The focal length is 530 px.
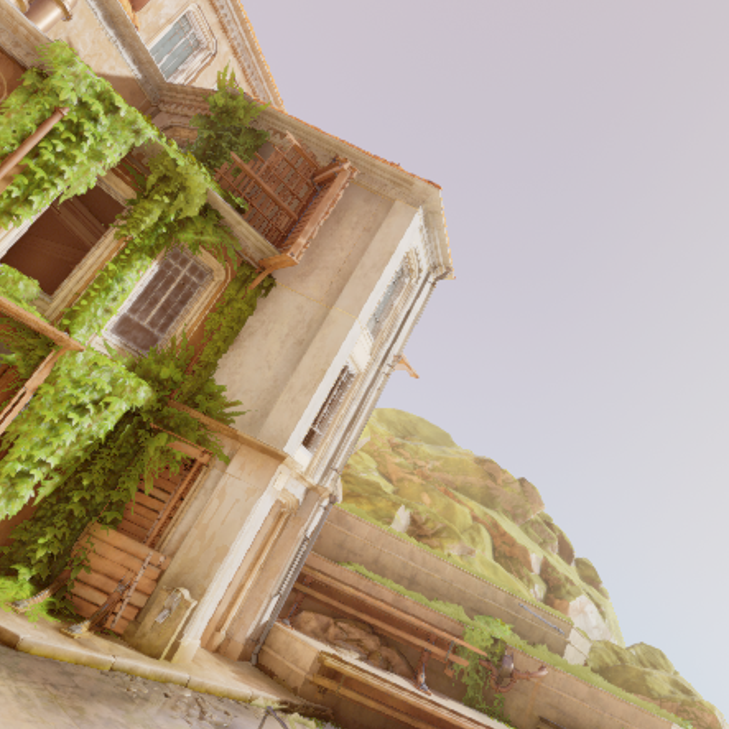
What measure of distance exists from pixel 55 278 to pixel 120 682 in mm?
13986

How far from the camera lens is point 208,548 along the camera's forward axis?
1135cm

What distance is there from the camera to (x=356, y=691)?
39.5 feet

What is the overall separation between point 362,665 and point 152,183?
12.4m

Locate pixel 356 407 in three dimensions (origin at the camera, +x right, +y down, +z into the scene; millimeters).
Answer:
(-168, 1261, 15395)

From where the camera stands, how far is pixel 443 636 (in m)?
14.4

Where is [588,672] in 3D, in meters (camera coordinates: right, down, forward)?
(7.85, 10.79, 17.27)

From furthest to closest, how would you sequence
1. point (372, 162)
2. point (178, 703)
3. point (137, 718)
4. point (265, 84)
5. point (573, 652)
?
point (265, 84), point (573, 652), point (372, 162), point (178, 703), point (137, 718)

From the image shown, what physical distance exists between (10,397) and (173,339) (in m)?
3.22

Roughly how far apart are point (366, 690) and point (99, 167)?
42.2ft

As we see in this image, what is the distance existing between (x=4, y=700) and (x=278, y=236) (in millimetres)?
10749

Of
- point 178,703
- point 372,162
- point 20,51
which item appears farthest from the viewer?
point 372,162

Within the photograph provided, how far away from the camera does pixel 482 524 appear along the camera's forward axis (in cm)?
2607

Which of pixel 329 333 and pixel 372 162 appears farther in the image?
pixel 372 162

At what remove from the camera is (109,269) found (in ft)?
38.5

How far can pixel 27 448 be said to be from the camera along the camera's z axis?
10.7 meters

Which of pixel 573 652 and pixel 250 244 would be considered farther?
pixel 573 652

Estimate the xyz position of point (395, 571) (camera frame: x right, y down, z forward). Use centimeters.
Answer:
(107, 673, 1684)

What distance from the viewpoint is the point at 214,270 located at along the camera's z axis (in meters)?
13.6

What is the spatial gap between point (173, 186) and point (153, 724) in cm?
1023

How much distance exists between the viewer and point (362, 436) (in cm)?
2788

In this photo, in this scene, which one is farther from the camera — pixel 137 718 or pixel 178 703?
pixel 178 703

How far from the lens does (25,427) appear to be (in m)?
10.8
